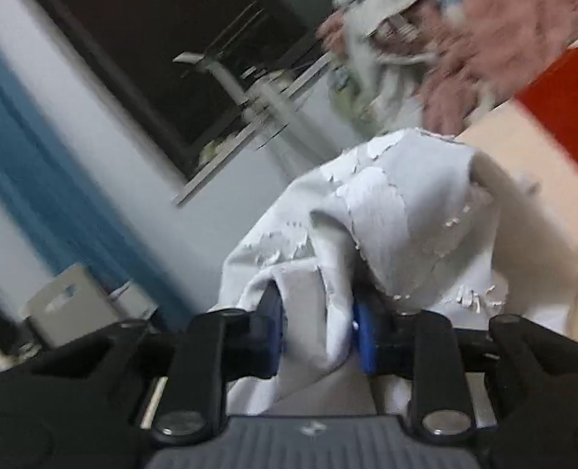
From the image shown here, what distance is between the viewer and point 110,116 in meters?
1.654

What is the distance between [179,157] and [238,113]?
0.301 meters

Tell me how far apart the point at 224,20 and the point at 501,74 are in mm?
1126

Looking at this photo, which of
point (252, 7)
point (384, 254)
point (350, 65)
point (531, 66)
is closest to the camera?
point (384, 254)

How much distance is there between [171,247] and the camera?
1808 mm

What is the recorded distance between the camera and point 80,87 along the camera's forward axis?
5.343ft

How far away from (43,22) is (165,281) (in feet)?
3.966

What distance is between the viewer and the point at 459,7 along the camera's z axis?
2.677 ft

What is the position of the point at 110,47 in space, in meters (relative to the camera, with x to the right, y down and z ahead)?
(-0.730, -0.732, 1.627)

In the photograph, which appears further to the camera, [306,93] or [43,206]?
[43,206]

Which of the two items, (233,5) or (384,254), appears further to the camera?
(233,5)

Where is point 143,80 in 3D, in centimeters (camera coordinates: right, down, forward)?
(-57.9, -59.2, 166.1)

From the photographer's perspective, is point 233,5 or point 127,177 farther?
point 127,177

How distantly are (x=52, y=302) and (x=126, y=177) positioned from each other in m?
0.714

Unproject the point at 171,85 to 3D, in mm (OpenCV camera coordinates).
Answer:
(-459, -566, 1658)

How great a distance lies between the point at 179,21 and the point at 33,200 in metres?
0.945

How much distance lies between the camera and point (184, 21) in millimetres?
1562

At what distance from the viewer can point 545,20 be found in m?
0.692

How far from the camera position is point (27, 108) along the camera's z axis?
161.9cm

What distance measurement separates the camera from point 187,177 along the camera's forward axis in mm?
1758

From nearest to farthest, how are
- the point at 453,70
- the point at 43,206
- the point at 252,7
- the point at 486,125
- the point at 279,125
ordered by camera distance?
the point at 486,125, the point at 453,70, the point at 279,125, the point at 252,7, the point at 43,206

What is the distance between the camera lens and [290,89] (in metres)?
1.443

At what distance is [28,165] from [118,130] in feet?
1.391
